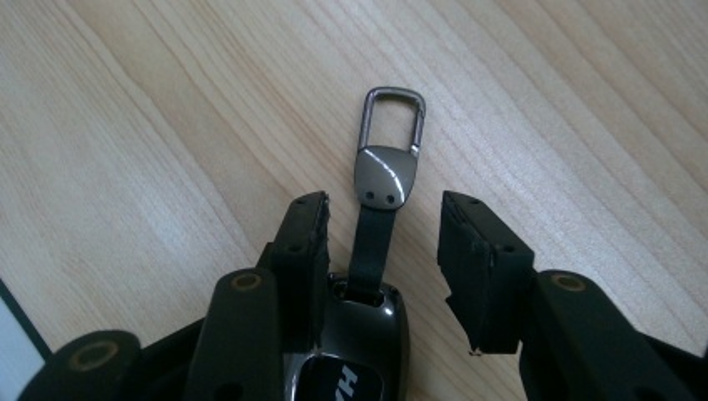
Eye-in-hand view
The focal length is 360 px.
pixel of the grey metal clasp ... (389, 139)
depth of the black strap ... 0.118 metres
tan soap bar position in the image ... not in this picture
